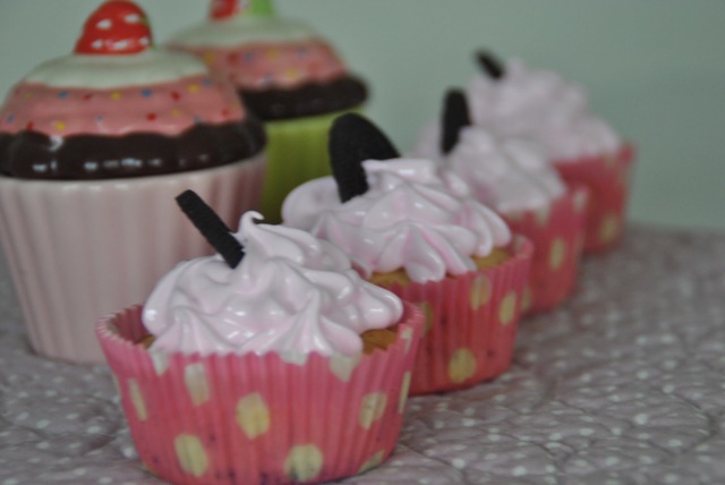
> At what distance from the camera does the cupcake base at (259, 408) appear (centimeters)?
Approx. 37.4 centimeters.
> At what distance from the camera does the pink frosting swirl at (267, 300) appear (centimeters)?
Approx. 37.7 centimeters.
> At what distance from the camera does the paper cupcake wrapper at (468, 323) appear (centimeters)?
Approx. 43.8 centimeters.
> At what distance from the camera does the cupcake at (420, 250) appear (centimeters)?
Approx. 42.9 centimeters.
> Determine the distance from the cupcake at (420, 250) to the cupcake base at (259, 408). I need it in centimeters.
Approx. 7.4 centimeters.
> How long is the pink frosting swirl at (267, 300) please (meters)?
Approx. 0.055 meters.
